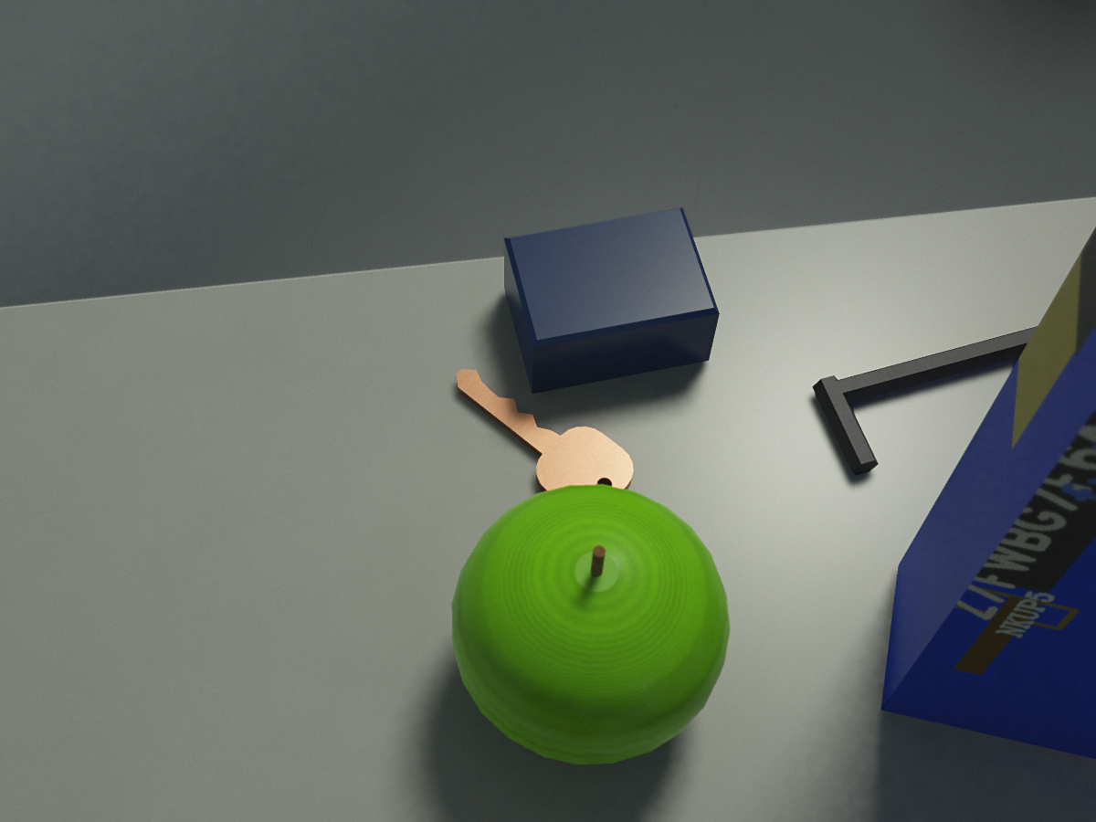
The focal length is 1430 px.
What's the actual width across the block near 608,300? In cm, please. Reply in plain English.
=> The block near 608,300 is approximately 5.1cm in width.
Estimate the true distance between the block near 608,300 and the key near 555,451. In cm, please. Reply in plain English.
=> The straight-line distance between the block near 608,300 and the key near 555,451 is 4.1cm.
